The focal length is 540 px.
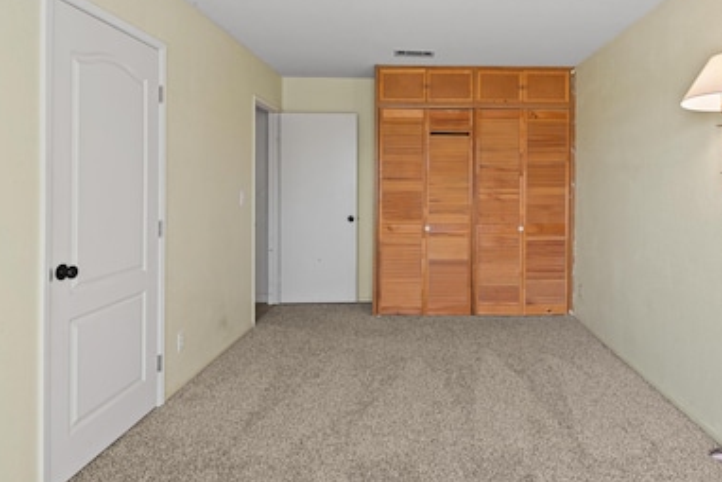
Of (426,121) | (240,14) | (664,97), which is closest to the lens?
(664,97)

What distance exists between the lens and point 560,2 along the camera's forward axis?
3007 mm

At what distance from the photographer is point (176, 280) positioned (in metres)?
3.43

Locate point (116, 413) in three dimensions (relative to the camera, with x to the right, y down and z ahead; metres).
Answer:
(-1.14, 0.80, 2.89)

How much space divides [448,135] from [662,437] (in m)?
3.10

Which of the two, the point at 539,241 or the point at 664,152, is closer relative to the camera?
the point at 664,152

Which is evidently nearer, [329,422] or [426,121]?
[329,422]

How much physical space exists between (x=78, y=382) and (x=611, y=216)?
345cm

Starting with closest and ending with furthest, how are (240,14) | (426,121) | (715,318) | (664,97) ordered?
(715,318) → (664,97) → (240,14) → (426,121)

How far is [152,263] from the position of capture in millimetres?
3134

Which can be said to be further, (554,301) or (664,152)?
(554,301)

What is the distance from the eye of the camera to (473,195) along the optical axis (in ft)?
16.4

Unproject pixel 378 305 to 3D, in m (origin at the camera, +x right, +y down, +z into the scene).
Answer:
(0.20, 0.59, 5.22)

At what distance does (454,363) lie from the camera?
3.81m

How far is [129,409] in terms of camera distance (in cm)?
301

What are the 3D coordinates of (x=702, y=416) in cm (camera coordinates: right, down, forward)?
(175, 90, 268)

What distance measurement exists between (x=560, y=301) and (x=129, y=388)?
11.9ft

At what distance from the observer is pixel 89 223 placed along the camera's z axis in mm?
2566

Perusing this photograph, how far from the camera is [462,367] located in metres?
3.73

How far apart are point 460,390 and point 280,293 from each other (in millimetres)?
2868

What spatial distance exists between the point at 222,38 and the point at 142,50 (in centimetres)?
114

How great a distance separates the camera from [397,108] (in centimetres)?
495

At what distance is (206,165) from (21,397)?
1901mm
